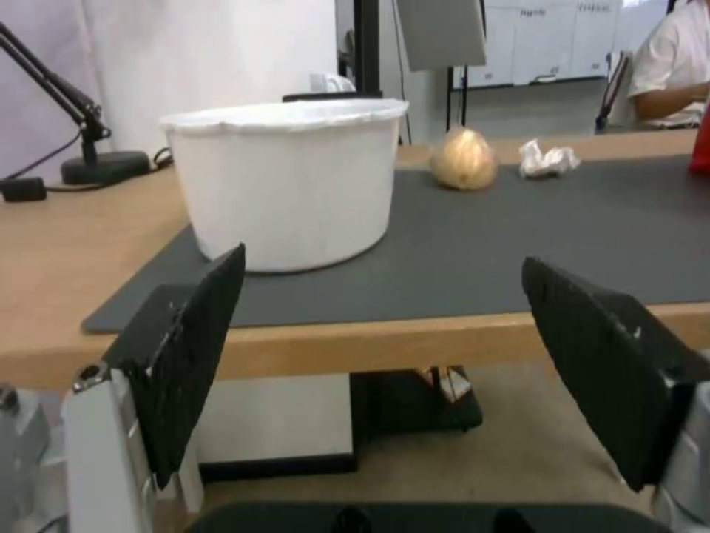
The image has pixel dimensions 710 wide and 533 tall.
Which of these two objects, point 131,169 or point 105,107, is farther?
point 105,107

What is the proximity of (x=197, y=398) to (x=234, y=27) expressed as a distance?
2.705ft

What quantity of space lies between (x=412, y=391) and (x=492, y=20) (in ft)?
7.65

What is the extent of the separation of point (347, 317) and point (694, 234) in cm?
32.3

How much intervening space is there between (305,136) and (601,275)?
9.07 inches

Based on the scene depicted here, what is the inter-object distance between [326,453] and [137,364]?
1.15 meters

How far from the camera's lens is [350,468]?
3.756ft

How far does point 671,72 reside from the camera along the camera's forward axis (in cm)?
172.4

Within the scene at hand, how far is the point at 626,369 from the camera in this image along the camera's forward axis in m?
0.08

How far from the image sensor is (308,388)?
1074 millimetres

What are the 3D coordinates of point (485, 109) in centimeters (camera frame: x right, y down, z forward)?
(107.5, -97.7, 298.2)

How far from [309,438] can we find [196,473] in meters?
0.34

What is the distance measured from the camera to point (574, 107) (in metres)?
3.01

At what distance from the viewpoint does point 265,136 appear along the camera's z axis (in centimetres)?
24.0

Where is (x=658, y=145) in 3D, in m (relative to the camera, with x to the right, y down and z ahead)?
(0.590, -0.177, 0.695)

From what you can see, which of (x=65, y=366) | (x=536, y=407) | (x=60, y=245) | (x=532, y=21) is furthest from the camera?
(x=532, y=21)

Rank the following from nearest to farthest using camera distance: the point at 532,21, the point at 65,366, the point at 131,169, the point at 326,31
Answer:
the point at 65,366
the point at 131,169
the point at 326,31
the point at 532,21

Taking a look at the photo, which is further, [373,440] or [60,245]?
[373,440]

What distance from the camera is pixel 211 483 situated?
112.1 cm

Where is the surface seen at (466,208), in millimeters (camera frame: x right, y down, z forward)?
(124, -49, 406)

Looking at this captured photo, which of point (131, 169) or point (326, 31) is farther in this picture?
point (326, 31)

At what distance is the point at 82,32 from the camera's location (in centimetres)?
73.1

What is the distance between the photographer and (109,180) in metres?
0.62
